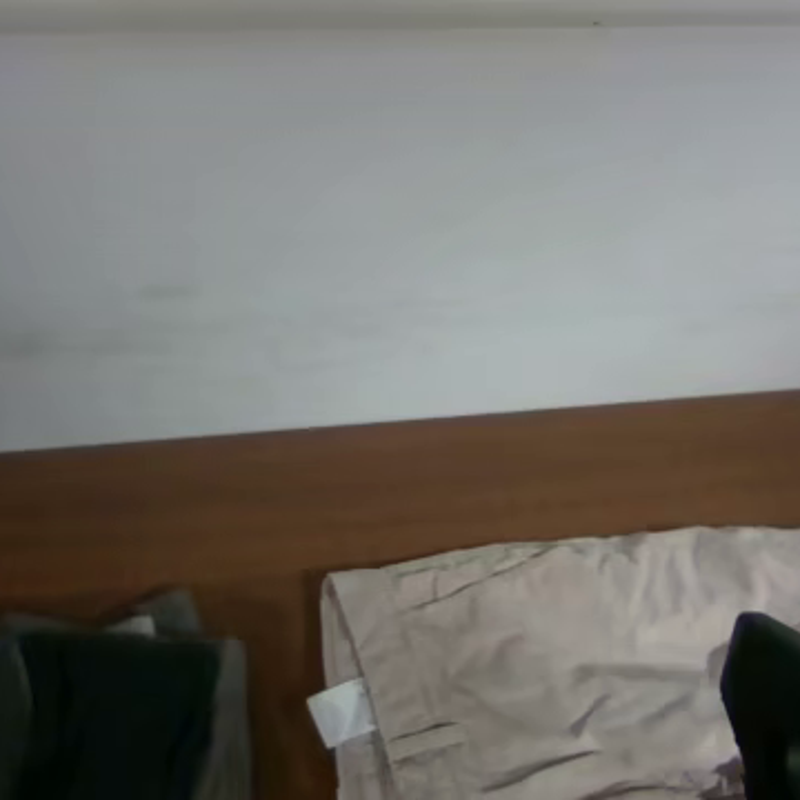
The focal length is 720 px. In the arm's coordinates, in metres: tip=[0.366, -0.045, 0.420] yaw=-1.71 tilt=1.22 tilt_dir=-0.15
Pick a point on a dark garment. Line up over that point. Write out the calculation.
Dark garment: at (121, 687)
Where the gripper would land: below the picture
Gap right in the picture ≈ -0.140 m
Gap up in the picture ≈ 0.134 m
Picture right, in the arm's axes = (cos(yaw), sin(yaw)) = (cos(-1.71), sin(-1.71)) = (-0.139, -0.990)
Picture up, in the arm's axes = (-sin(yaw), cos(yaw)) = (0.990, -0.139)
Move = gap right * picture right + gap up * picture up = -0.140 * (-0.139, -0.990) + 0.134 * (0.990, -0.139) = (0.152, 0.120) m
Goal = tip + move = (0.366, -0.045) + (0.152, 0.120) = (0.518, 0.075) m
Length of the move = sqrt(0.152^2 + 0.120^2) = 0.194 m
Lined up already (within 0.02 m)? 0.194 >= 0.02, so no
